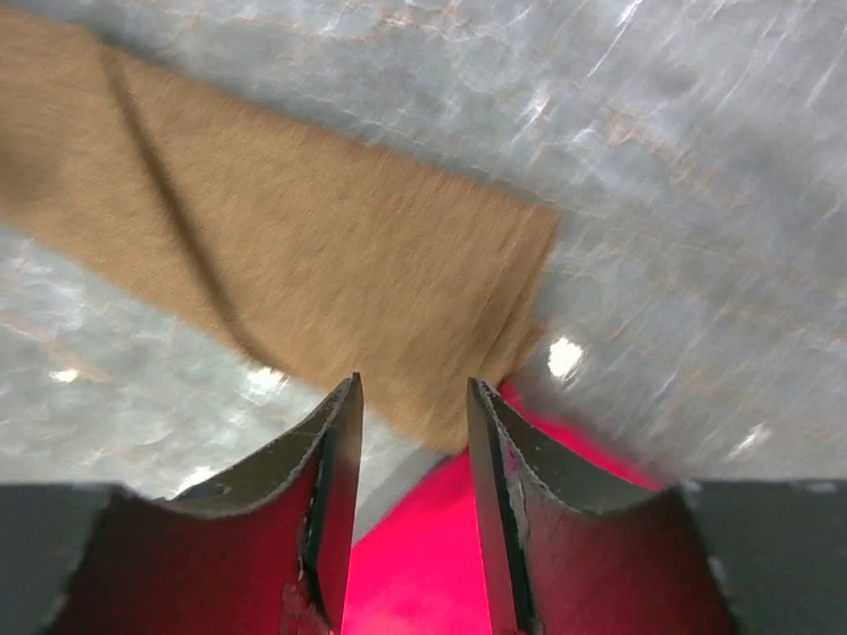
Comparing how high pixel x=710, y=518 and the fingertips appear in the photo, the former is lower.
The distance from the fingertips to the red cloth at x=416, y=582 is 3 in.
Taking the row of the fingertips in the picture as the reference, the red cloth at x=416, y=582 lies below it.
